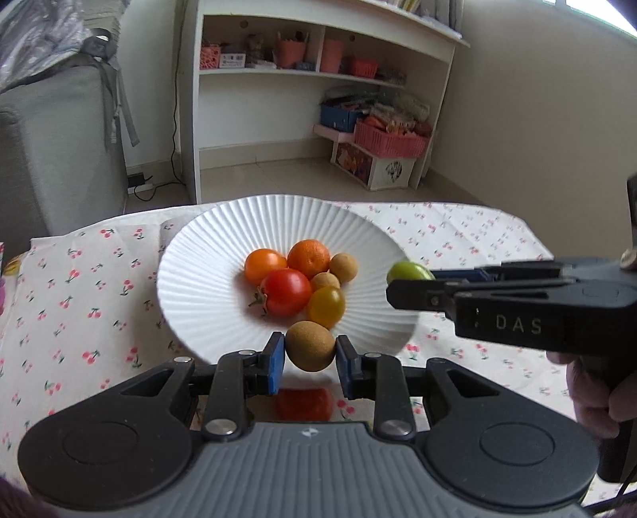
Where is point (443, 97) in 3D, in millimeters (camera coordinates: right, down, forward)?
(553, -725, 981)

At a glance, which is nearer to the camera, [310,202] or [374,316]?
[374,316]

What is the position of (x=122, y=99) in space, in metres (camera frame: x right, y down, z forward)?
(-0.440, -0.408, 0.506)

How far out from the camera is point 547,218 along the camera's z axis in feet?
2.662

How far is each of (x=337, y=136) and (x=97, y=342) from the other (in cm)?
119.9

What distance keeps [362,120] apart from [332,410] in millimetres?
1183

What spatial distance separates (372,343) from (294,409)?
0.232 ft

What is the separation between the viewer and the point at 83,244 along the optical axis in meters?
0.254

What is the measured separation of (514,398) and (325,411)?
0.415 ft

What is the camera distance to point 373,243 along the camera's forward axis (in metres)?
0.278

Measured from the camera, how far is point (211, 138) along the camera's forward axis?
1.107 meters

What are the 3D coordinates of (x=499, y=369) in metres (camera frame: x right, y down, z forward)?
(0.178, 0.091, 0.226)

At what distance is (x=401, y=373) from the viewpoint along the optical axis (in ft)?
0.289

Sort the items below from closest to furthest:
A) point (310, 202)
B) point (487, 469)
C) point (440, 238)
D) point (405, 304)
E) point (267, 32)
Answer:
point (487, 469), point (405, 304), point (310, 202), point (440, 238), point (267, 32)

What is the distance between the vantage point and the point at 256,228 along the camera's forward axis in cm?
28.2

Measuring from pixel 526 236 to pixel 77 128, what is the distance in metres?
0.794

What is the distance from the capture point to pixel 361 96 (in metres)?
1.129

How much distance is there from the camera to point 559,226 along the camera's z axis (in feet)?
2.538

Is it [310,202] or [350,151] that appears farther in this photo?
[350,151]

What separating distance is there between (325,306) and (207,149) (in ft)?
3.742

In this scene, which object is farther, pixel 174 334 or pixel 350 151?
pixel 350 151

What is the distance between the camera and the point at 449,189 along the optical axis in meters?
1.189

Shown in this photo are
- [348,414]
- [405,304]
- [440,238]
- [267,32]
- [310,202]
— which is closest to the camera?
[405,304]
